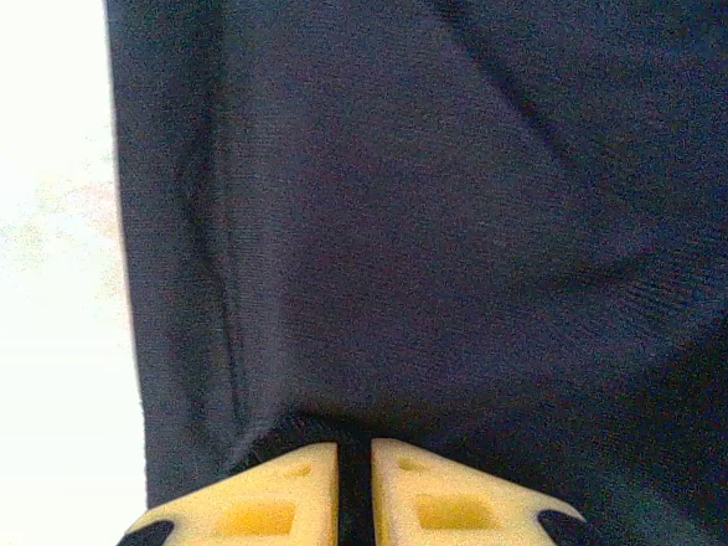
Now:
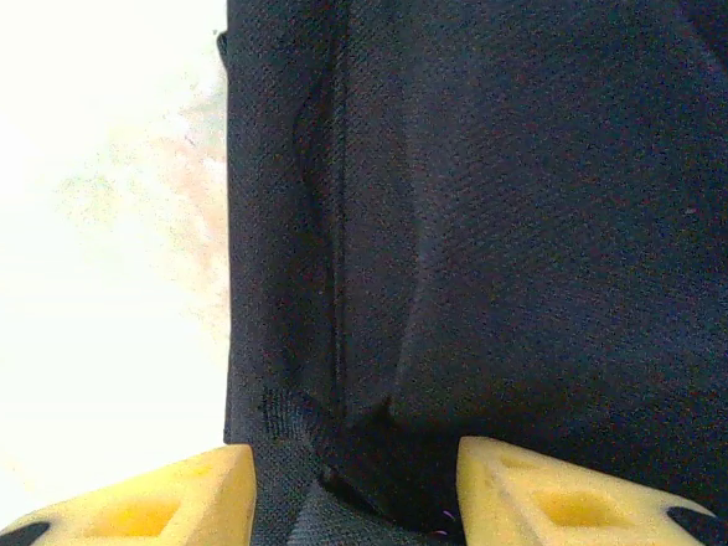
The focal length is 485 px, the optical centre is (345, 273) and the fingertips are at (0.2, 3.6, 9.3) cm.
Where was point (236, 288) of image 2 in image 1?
[140, 334]
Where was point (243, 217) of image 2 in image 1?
[140, 265]
